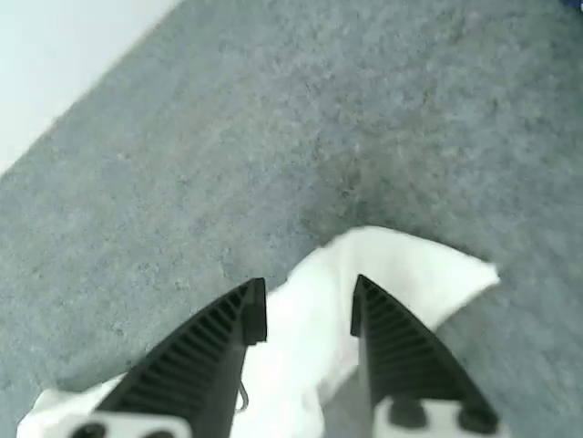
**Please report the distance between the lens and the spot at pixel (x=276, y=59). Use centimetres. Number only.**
37.4

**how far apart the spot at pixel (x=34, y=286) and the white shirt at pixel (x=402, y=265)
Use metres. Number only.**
0.325

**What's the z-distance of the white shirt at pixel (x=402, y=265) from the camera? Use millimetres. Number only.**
276

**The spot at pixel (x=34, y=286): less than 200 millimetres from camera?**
no

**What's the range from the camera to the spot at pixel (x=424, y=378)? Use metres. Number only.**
0.086

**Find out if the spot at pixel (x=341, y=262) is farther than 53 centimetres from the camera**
no

